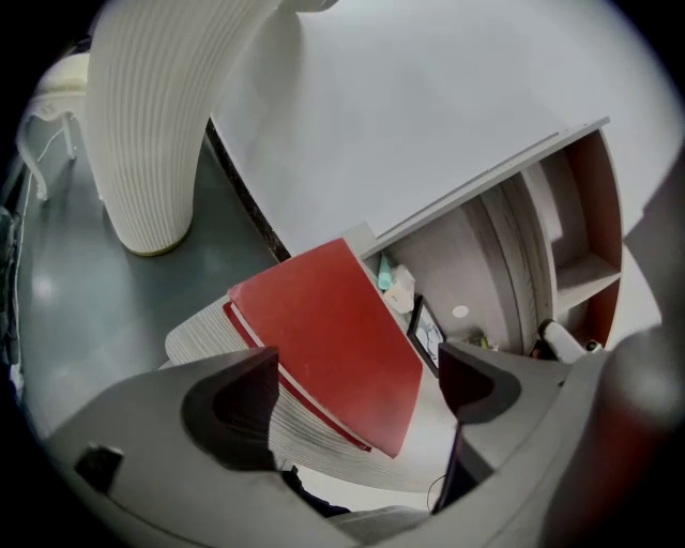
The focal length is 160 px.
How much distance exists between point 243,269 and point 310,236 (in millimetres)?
341

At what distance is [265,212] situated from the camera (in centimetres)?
57.8

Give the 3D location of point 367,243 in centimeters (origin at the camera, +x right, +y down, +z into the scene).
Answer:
(4.4, -6.6, 38.8)

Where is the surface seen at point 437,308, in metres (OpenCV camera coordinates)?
(0.264, 0.116, 0.446)

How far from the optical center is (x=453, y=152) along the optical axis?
0.880 ft

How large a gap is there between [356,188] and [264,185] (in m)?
0.367

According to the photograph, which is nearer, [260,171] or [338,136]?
[338,136]

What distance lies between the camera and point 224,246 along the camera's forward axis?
1.903 ft

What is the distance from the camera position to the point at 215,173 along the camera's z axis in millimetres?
601

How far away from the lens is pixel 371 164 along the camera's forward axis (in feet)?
1.171

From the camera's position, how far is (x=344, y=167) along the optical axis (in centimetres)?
38.7

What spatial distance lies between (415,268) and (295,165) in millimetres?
473

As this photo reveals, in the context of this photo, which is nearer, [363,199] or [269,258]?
[363,199]

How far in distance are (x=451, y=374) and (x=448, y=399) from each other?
18 millimetres

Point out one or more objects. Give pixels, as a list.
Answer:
- book (322, 322)

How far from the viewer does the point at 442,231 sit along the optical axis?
0.349m

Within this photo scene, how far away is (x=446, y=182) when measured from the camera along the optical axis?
0.305 m

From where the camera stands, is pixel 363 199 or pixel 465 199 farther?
pixel 363 199
